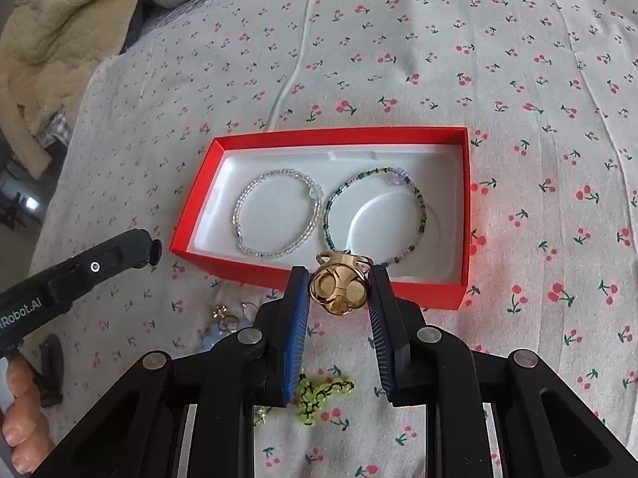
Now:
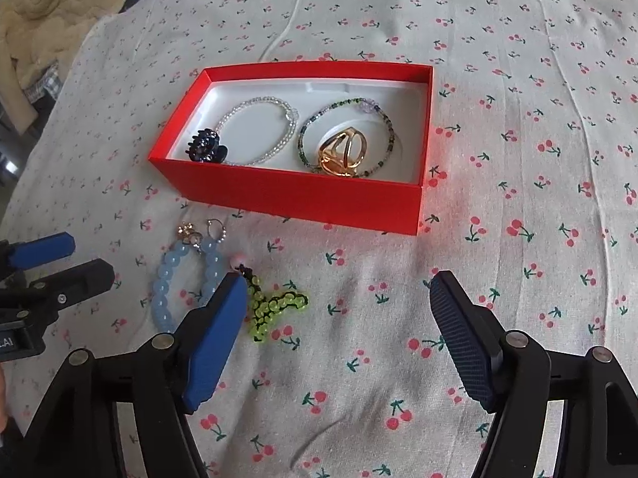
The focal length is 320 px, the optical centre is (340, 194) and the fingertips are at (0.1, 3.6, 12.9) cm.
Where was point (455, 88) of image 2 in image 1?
[488, 135]
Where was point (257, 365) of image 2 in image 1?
[309, 443]
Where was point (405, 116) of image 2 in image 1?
[439, 185]
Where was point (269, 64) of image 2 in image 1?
[285, 132]
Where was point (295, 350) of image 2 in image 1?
[345, 430]
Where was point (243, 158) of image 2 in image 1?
[270, 246]
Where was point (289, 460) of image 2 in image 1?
out of view
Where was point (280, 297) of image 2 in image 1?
[326, 382]
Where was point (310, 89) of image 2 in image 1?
[333, 158]
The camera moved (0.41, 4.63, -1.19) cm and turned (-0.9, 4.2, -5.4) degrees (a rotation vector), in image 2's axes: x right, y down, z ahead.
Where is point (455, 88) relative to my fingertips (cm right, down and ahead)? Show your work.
Match in image 1: (488, 135)
Lens distortion: too large to triangulate
Estimated depth ≈ 23.0 cm
Right of the camera ≈ 9.1 cm
Down from the camera ≈ -8.3 cm
From the fingertips = (right, down, depth) − fingertips = (9.1, -8.3, 23.0) − (0.1, 3.6, 12.9) = (9.0, -11.9, 10.1) cm
Would closing now pinch that exact spot? no
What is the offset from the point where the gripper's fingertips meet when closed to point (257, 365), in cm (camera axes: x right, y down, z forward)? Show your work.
Match in image 1: (309, 443)
Lens distortion: too large to triangulate
Estimated depth ≈ 15.9 cm
Right of the camera ≈ -4.7 cm
Down from the camera ≈ 9.8 cm
From the fingertips = (right, down, depth) − fingertips = (-4.7, 9.8, 15.9) − (0.1, 3.6, 12.9) = (-4.8, 6.2, 3.0) cm
Would closing now pinch that exact spot? no
